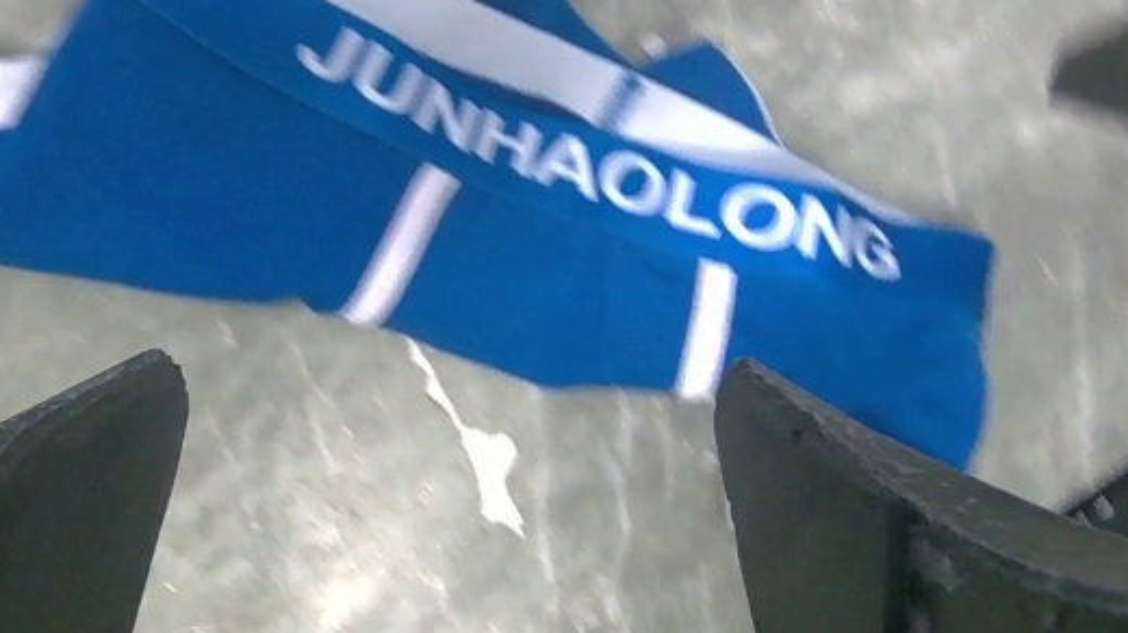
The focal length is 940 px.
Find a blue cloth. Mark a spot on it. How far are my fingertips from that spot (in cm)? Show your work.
Where the fingertips would meet: pixel (444, 369), depth ≈ 14.9 cm
Blue cloth: pixel (311, 133), depth ≈ 27.6 cm
Forward = object depth - fingertip depth = 27.6 - 14.9 = 12.7 cm
Right of the fingertips ≈ -4.5 cm
Down from the fingertips ≈ -5.5 cm
Distance = sqrt(forward^2 + right^2 + down^2) = sqrt(12.7^2 + (-4.5)^2 + (-5.5)^2) = 14.6 cm
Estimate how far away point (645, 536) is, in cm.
31.9
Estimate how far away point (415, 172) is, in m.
0.280
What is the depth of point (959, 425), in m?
0.302
